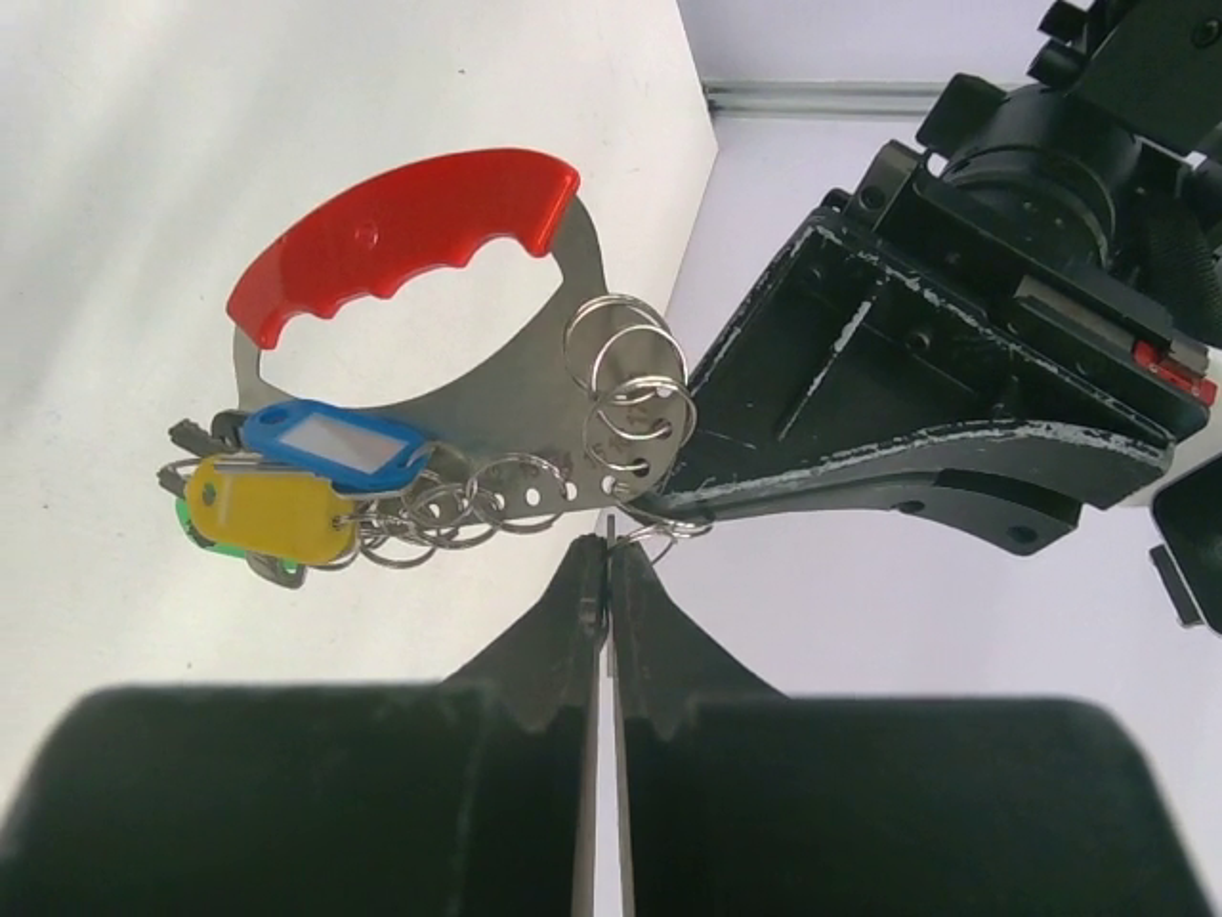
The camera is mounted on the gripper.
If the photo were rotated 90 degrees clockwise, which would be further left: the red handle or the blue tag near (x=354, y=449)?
The blue tag.
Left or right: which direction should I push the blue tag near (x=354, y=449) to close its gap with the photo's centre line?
Right.
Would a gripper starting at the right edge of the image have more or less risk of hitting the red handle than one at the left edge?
Less.
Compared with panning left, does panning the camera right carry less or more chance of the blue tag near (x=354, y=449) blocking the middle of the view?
Less.
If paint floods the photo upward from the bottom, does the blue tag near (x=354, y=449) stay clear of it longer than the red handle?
No.
